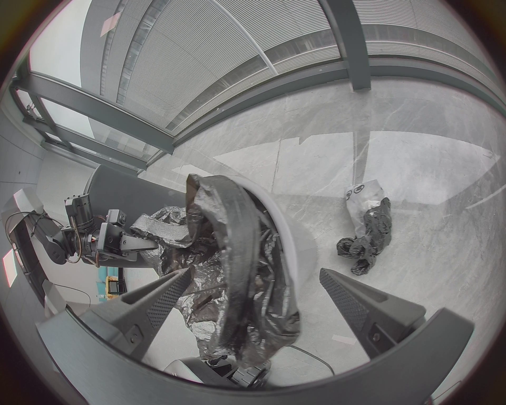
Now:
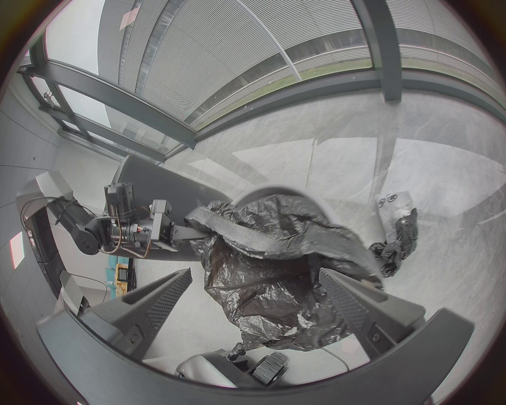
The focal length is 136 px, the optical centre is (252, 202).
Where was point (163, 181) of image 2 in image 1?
[129, 189]
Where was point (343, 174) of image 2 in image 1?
[309, 169]
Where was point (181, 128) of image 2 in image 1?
[160, 134]
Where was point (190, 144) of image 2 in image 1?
[169, 150]
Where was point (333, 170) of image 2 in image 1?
[299, 166]
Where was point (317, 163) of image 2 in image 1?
[283, 160]
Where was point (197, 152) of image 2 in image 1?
[175, 157]
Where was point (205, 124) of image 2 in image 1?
[182, 128]
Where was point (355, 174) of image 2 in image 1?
[321, 168]
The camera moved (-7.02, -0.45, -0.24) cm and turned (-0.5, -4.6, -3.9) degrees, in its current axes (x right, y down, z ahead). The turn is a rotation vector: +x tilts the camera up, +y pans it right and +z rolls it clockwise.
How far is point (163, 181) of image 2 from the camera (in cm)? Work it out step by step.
Same point in image 1: (129, 189)
Lens distortion: too large to triangulate
Depth ≈ 32.8 cm
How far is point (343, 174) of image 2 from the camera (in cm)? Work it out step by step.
Same point in image 1: (309, 169)
Lens distortion: too large to triangulate
Depth ≈ 34.6 cm
